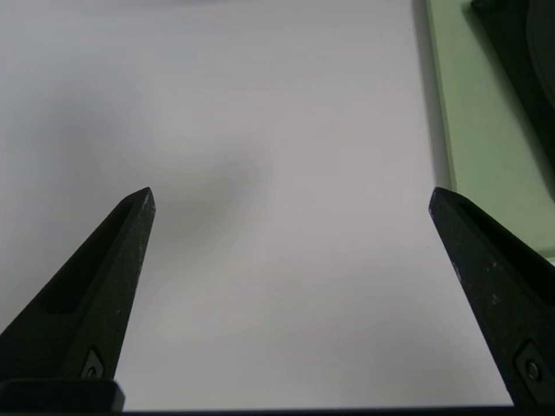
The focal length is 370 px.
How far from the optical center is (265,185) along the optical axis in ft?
0.915

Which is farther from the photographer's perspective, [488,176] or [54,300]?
[488,176]

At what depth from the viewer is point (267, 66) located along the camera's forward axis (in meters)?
0.285

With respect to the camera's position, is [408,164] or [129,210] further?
[408,164]

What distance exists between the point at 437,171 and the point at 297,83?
0.402ft

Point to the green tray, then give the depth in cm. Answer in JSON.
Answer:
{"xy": [479, 145], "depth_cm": 27.4}

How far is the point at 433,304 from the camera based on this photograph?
0.879 ft

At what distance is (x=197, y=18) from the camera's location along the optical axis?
290 mm

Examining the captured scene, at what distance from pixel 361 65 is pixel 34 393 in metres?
0.284

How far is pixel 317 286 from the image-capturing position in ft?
0.892

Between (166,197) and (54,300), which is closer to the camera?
(54,300)

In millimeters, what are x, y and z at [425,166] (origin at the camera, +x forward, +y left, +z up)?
(275, -108, 31)

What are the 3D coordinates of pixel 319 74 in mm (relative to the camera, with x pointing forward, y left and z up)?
(283, -31, 101)

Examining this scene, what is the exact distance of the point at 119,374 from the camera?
0.273 metres

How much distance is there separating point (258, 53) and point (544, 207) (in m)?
0.237

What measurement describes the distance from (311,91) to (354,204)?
0.091 m

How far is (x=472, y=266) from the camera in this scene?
0.317ft

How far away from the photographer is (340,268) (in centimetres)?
27.2
